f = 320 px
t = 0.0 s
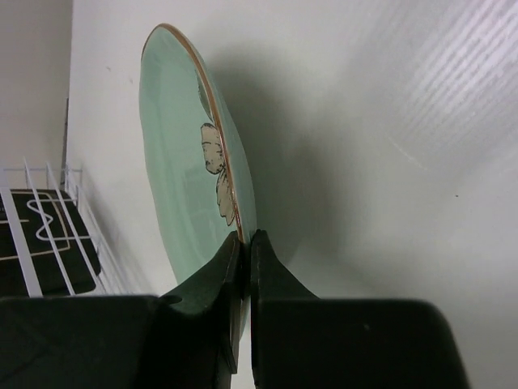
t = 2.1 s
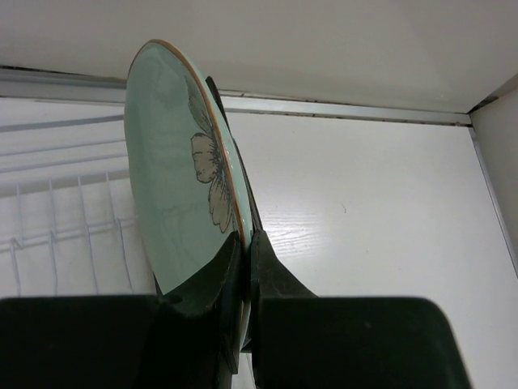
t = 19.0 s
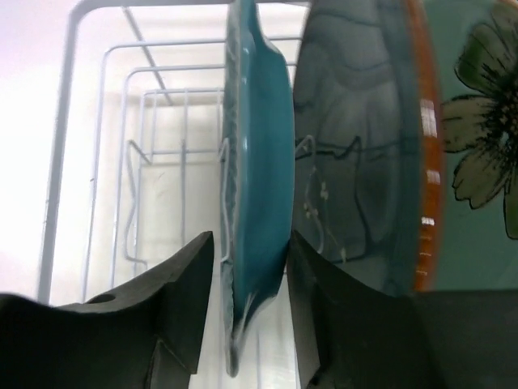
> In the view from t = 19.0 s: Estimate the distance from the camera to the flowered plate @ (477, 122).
About 14.6 centimetres
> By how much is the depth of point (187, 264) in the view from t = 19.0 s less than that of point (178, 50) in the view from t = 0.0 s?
6.4 centimetres
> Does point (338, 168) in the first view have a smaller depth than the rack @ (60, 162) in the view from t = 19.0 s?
Yes
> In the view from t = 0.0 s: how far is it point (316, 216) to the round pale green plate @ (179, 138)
About 10.7 centimetres
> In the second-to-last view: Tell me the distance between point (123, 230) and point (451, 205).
About 51.3 centimetres
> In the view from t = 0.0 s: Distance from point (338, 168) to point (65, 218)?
About 45.3 centimetres
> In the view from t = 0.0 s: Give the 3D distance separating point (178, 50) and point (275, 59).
About 5.3 centimetres
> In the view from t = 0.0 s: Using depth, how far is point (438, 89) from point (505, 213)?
About 5.1 centimetres
